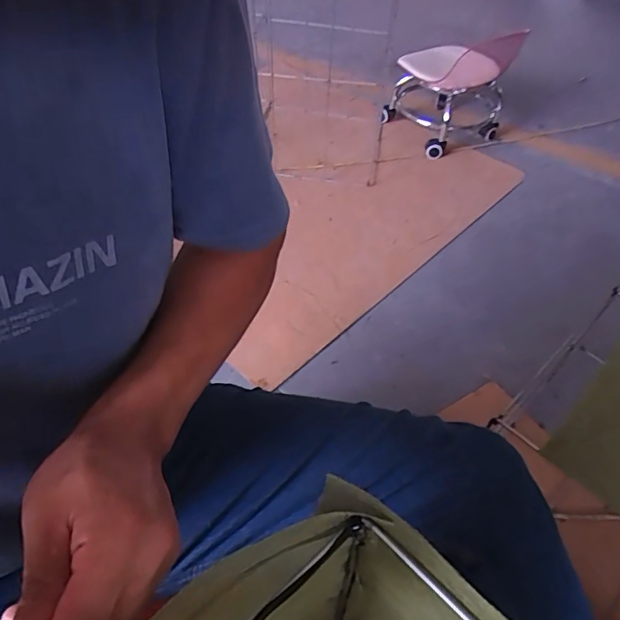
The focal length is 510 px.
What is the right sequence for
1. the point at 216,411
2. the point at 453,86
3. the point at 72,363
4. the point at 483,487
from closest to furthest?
1. the point at 72,363
2. the point at 483,487
3. the point at 216,411
4. the point at 453,86

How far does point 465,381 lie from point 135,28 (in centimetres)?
94.8

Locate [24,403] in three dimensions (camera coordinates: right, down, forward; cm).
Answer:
(-16.3, 5.3, 28.9)

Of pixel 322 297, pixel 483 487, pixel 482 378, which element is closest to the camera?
pixel 483 487

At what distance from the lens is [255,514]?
1.472 ft

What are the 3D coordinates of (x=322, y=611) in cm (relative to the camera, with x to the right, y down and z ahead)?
(1.0, 25.9, 43.5)

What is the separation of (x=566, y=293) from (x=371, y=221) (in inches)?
20.87

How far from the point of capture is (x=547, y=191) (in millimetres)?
1445

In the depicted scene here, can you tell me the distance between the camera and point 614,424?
1.684 ft

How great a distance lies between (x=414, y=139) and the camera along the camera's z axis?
63.63 inches

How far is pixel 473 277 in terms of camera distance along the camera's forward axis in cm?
127.3

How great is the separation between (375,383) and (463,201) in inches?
27.23

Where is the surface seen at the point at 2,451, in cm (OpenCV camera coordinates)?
(-17.5, 8.1, 28.8)

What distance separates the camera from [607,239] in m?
1.212

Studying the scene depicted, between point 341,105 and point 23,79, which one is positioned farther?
point 341,105

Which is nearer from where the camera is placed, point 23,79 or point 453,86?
point 23,79

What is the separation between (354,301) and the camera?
1.193 metres

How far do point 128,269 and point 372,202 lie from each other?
1.228 m

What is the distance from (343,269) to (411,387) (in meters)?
0.375

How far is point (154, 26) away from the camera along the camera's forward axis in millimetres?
229

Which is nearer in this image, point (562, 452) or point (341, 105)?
point (562, 452)

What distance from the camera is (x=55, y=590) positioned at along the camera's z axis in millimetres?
228

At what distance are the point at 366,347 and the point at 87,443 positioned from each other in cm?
86.0
